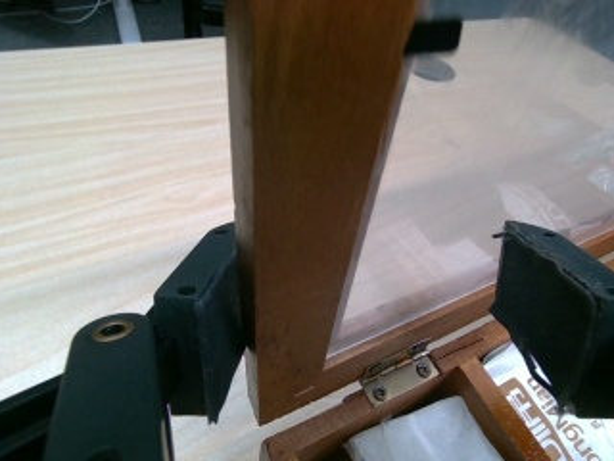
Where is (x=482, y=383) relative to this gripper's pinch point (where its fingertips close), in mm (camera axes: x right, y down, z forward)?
(33, 38, 9)

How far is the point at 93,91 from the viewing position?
0.931 feet

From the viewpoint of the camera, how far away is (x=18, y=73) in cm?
28.6

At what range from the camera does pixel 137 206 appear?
221mm

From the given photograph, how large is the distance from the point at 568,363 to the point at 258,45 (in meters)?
0.07

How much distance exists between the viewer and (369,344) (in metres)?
0.10

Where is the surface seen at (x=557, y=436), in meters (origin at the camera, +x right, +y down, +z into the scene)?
(0.082, 0.067, 0.128)

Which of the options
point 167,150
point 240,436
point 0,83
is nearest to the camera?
point 240,436

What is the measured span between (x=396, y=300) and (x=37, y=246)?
0.580 feet

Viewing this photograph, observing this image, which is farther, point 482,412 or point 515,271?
point 482,412

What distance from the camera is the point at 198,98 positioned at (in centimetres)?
29.3

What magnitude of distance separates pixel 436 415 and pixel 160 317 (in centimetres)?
9.1

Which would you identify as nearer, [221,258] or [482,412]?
[221,258]

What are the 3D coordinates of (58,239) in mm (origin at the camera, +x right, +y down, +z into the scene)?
(-114, 4, 203)

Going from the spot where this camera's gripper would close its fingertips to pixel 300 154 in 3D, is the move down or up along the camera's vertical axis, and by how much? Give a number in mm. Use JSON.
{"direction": "up", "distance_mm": 17}

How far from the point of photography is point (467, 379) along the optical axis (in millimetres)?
122

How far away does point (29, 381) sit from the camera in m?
0.16

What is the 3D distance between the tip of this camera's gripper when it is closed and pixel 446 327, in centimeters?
3.6

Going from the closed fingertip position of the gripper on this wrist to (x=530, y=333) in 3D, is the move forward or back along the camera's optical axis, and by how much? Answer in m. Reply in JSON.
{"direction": "back", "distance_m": 0.030}

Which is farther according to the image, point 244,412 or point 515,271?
point 244,412

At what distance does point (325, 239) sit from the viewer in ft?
0.21

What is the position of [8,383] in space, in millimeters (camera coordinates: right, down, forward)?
(-106, 55, 158)

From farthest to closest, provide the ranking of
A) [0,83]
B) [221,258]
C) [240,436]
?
[0,83] > [240,436] > [221,258]

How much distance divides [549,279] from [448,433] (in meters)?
0.07

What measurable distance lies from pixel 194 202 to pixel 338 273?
0.558 ft

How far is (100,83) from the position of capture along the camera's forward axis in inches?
11.44

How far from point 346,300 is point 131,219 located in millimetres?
165
